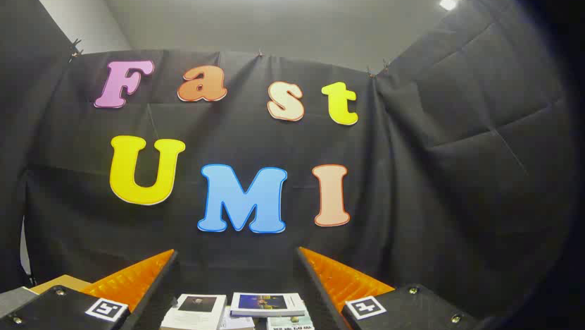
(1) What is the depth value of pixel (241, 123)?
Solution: 995 millimetres
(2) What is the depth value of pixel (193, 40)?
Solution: 2368 millimetres
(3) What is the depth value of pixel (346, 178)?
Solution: 1044 millimetres
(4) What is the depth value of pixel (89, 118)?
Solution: 762 millimetres
